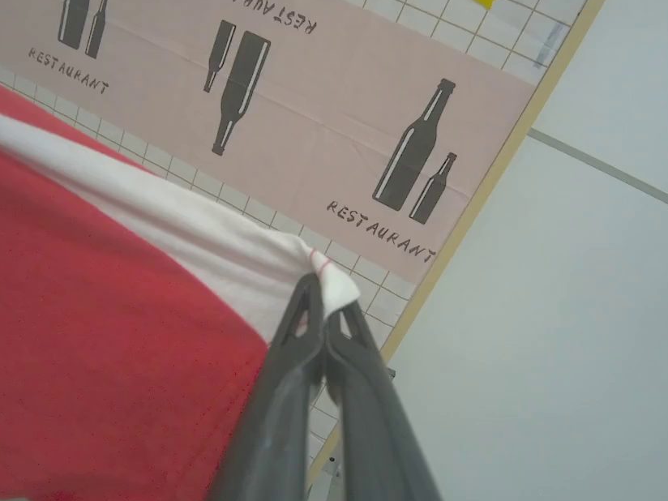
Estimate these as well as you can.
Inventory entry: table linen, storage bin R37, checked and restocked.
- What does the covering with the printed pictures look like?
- It has a pinkish band over a white grid pattern with dark lines.
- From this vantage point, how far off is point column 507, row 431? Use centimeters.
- 83.0 centimetres
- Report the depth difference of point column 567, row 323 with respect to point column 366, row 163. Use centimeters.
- 17.8 centimetres
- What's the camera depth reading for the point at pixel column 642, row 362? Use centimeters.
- 75.7 centimetres
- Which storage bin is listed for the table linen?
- Bin R37
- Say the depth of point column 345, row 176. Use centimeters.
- 58.9 centimetres
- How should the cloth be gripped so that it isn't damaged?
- Gently, by an edge or corner
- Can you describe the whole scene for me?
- A gripper with grey fingers is pinching a corner of a red and white cloth. Behind it is a grid-patterned covering with a pink band showing dark bottles and the word RESTAURANT. A plain pale area fills the right side.
